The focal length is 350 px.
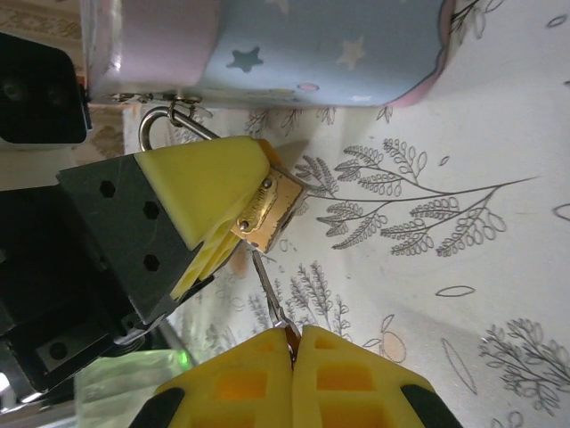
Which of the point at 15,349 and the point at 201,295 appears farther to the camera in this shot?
the point at 201,295

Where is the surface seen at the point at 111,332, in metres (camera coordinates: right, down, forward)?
(-0.065, 0.044, 0.128)

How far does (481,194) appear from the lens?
0.08 meters

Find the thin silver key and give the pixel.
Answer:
[269,295]

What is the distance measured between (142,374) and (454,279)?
0.951 ft

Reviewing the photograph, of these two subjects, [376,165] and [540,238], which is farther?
[376,165]

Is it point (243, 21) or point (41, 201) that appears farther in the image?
point (41, 201)

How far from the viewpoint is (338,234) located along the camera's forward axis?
0.13 meters

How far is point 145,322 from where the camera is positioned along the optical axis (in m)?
0.12

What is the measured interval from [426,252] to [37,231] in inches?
5.02

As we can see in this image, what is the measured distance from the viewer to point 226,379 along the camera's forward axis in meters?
0.07

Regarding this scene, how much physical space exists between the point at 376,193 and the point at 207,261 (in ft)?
0.22

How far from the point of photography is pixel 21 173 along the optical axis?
142 mm

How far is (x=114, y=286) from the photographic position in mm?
127

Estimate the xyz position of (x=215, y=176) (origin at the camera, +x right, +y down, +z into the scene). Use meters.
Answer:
(-0.023, -0.012, 0.112)

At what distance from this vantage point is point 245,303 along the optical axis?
0.664 ft

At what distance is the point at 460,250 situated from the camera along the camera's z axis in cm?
8.6

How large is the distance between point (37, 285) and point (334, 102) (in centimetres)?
11.3
